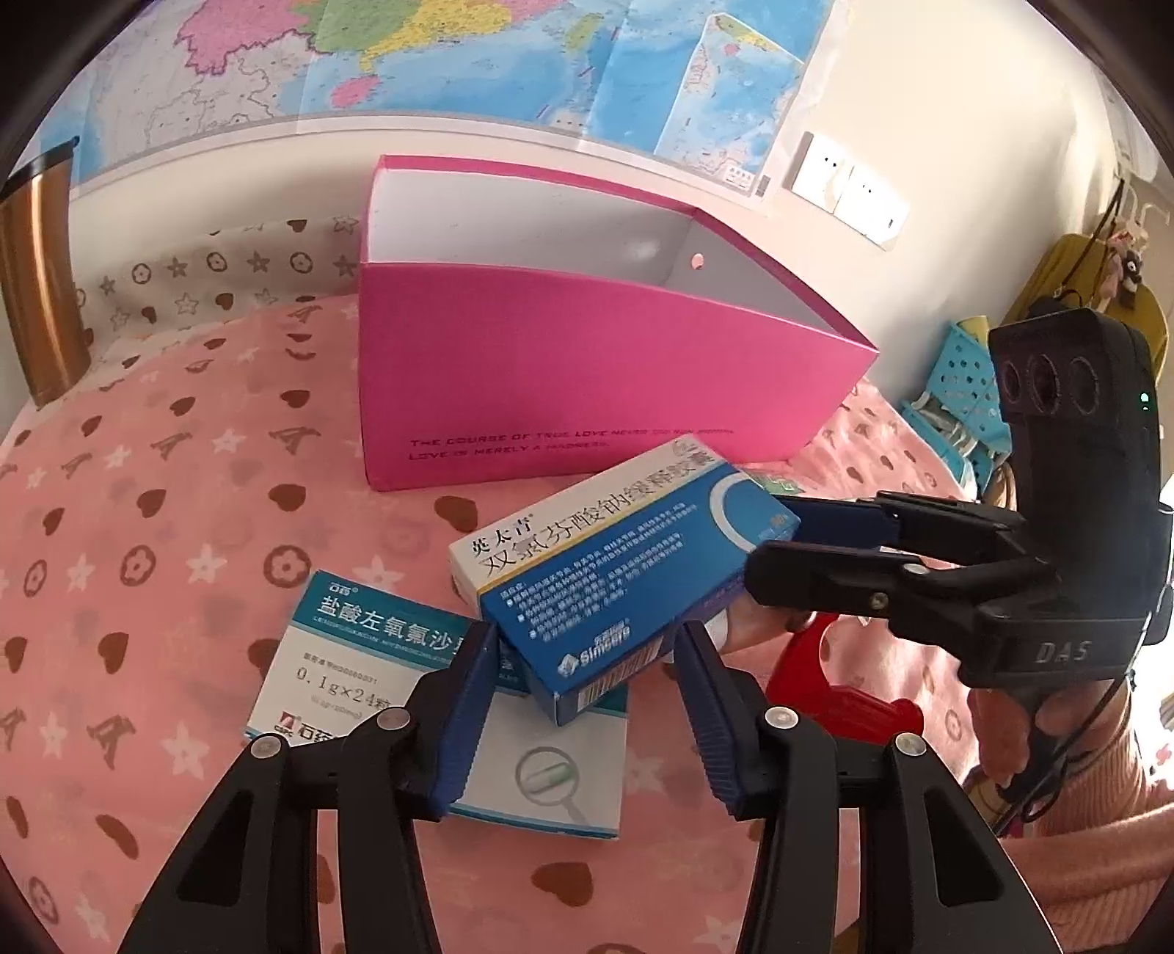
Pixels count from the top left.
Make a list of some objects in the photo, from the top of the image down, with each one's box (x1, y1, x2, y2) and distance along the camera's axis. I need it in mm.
white wall socket: [791, 134, 853, 213]; 368 mm
pink cardboard box: [359, 156, 876, 490]; 144 mm
white wall socket: [834, 164, 910, 246]; 407 mm
red plastic object: [766, 613, 924, 745]; 156 mm

